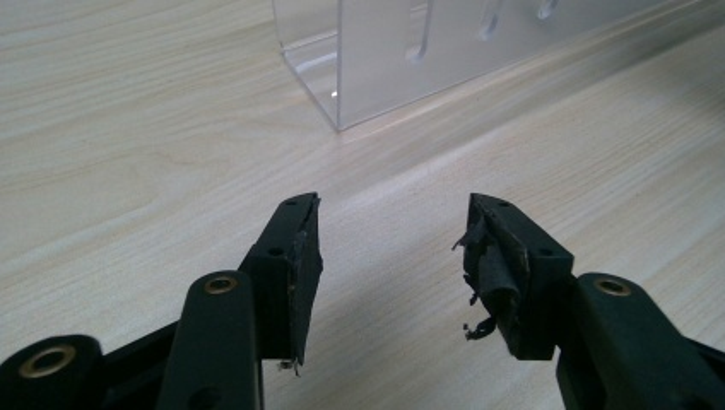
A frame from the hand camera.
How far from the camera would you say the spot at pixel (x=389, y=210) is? Around 6.0 inches.
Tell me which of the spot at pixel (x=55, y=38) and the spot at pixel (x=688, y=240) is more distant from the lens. The more distant is the spot at pixel (x=55, y=38).
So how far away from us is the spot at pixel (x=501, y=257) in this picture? The spot at pixel (x=501, y=257) sits about 3.3 inches away.
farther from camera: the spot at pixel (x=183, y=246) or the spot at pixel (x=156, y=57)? The spot at pixel (x=156, y=57) is the farther one.
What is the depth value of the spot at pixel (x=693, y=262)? It's roughly 5.8 inches from the lens.
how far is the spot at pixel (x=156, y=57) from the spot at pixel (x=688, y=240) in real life About 10.4 inches apart.
